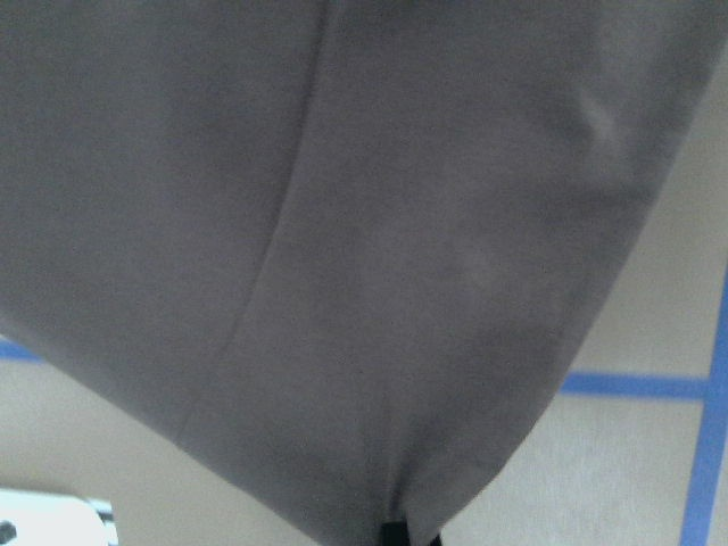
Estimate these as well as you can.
> depth of the spot at (x=403, y=189)
Answer in millimeters. No need to be exact. Leave out the unit.
188
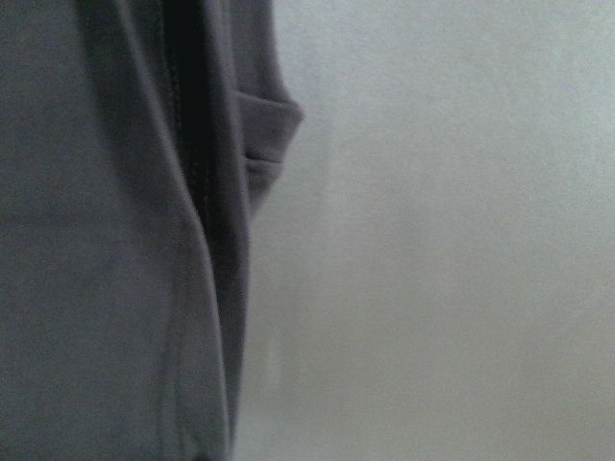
> depth of the spot at (x=278, y=336)
Answer in millimeters. No need to be exact. Leave out the unit.
151
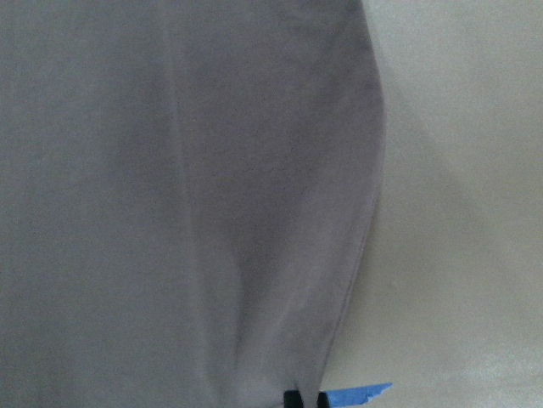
> depth of the spot at (x=477, y=93)
Answer in millimeters. No need to be exact. Leave out the unit.
209
